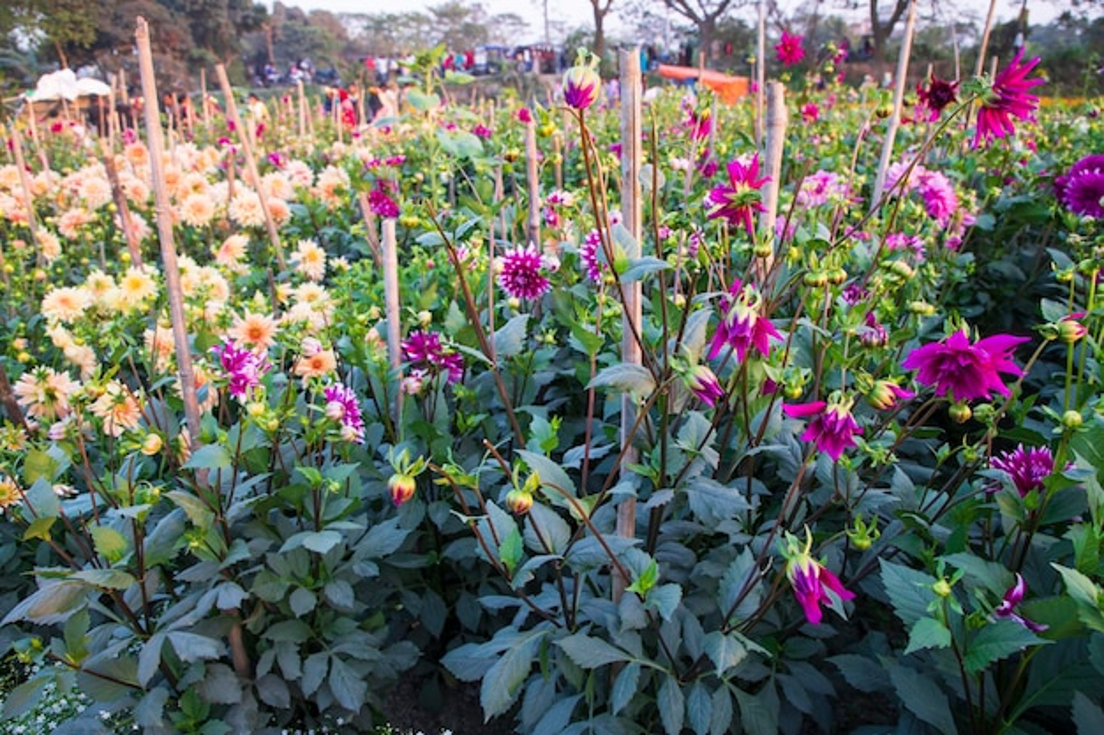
length of the purple flower at (965, 365) (m): 0.129
the purple flower at (965, 365) camera distance (m): 1.167
